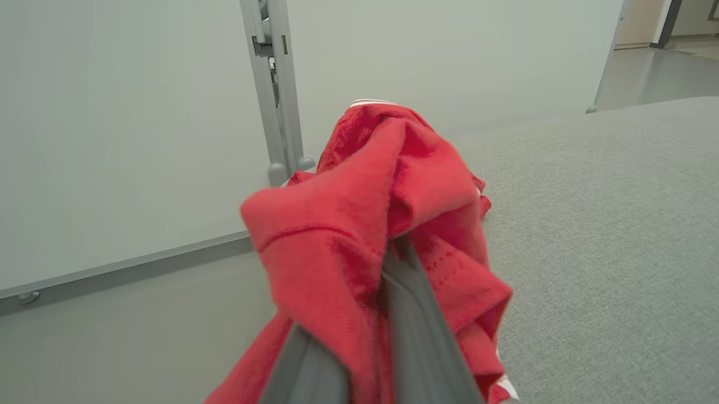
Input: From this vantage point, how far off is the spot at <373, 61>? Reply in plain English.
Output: In this image, the depth of the spot at <373, 61> is roughly 0.71 m.
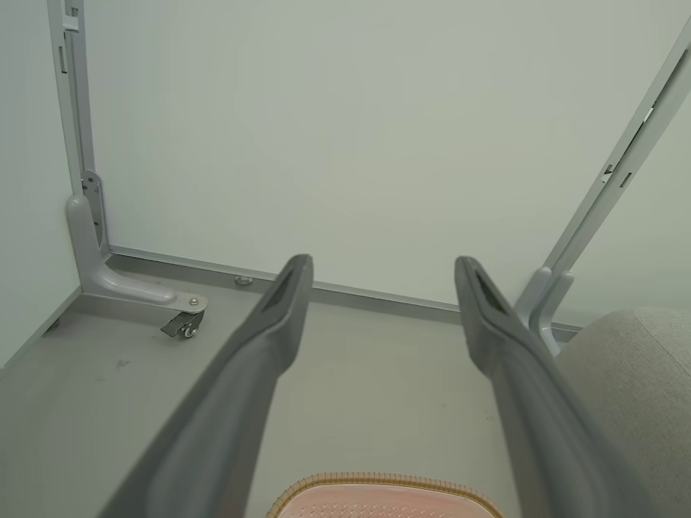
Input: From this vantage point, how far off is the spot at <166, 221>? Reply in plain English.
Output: In this image, the depth of the spot at <166, 221> is roughly 0.69 m.
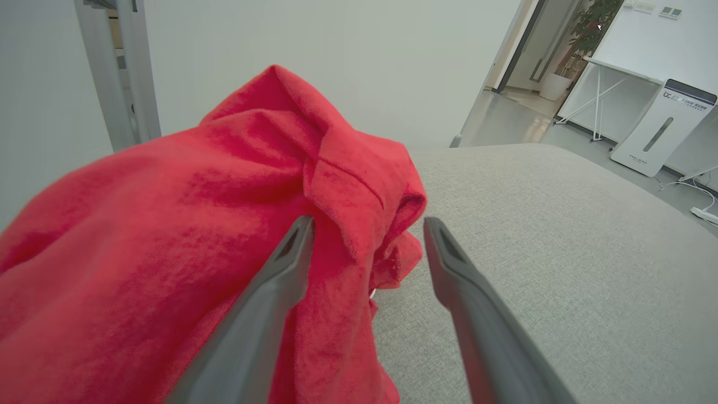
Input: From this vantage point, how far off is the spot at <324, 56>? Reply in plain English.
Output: In this image, the depth of the spot at <324, 56> is roughly 0.56 m.
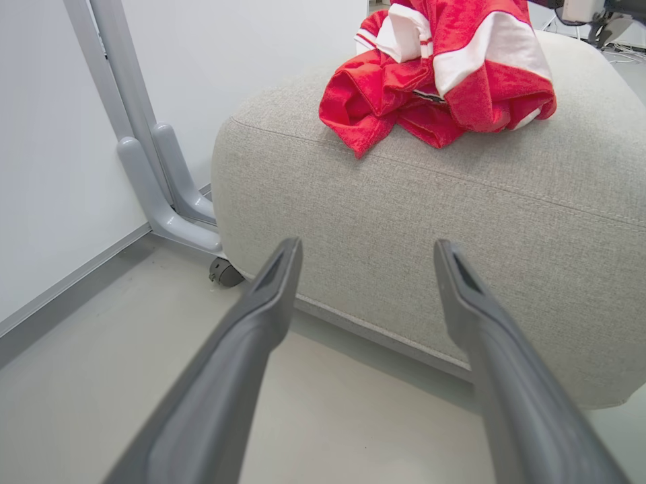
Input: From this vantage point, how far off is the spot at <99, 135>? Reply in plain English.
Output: In this image, the depth of the spot at <99, 135> is roughly 0.50 m.
